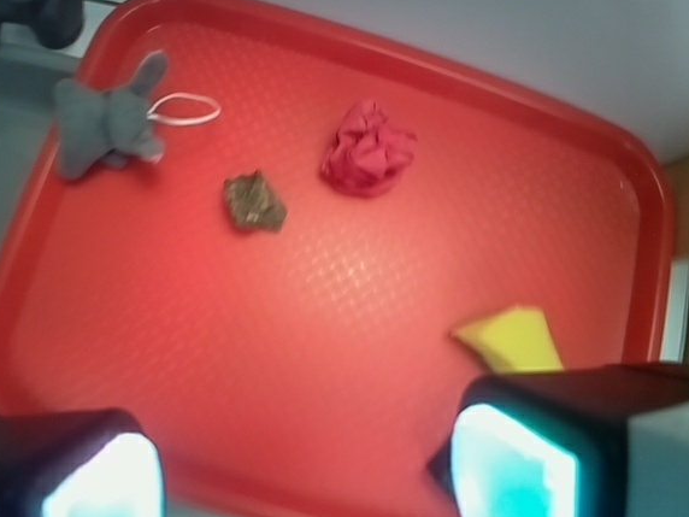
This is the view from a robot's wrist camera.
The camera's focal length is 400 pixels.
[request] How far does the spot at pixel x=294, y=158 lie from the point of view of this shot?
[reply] 25.0 cm
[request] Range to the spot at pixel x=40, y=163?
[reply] 21.6 cm
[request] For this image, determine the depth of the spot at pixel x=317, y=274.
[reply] 24.1 cm
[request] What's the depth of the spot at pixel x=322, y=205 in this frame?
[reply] 24.8 cm
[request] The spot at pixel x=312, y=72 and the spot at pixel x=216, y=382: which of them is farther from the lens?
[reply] The spot at pixel x=312, y=72
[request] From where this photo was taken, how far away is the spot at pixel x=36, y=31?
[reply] 23.0 cm
